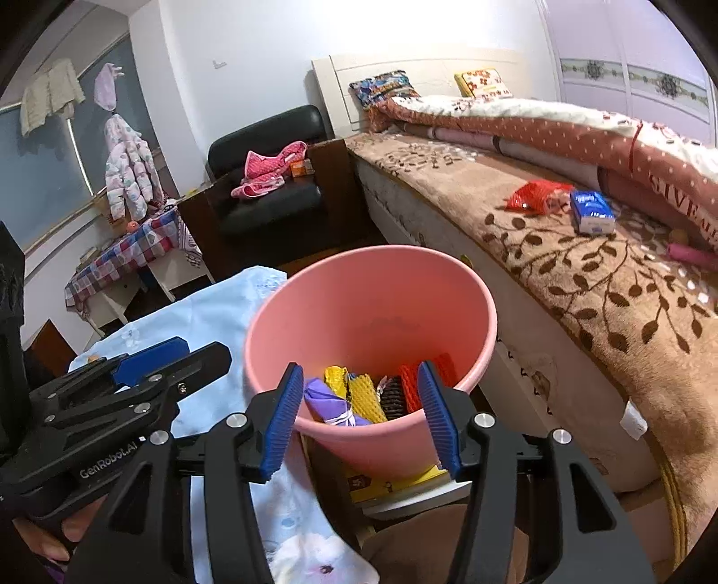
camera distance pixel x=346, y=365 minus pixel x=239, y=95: -1032 mm
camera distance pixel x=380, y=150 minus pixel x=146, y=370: 837 mm
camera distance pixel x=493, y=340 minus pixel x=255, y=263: -1244 mm
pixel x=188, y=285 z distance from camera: 1539 mm
